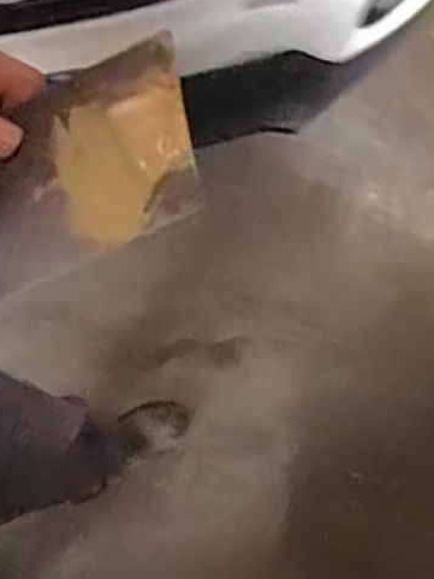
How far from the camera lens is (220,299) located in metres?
1.637

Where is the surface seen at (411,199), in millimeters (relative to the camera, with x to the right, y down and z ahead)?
(407, -187, 1736)

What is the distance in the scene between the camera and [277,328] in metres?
1.609

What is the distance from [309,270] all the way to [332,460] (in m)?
0.387

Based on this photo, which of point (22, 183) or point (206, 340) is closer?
point (22, 183)

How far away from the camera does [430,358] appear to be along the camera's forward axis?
157.2cm

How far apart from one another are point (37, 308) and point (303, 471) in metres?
0.589

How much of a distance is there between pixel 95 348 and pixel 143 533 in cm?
35.2

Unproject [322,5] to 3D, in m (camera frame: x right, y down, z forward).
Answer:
(0.160, -0.425, 1.267)

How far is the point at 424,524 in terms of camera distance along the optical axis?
1.421 meters

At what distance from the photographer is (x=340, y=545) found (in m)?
1.438

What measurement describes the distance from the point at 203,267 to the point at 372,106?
51.0cm

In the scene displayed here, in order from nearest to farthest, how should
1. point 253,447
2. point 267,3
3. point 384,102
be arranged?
point 267,3 → point 253,447 → point 384,102

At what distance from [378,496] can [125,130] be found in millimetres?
1258

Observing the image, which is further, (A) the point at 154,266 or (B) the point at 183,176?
(A) the point at 154,266

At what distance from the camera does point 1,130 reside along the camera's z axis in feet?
1.110

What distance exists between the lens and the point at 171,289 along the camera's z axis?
1638 mm

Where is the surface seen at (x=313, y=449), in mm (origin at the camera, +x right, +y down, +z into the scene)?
(177, 295, 1516)

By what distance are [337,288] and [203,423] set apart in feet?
1.248

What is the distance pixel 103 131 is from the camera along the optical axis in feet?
1.091

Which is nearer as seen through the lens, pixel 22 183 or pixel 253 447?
pixel 22 183

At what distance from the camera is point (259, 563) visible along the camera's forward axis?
1.437 metres

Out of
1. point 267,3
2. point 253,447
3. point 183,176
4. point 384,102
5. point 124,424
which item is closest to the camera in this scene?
point 183,176
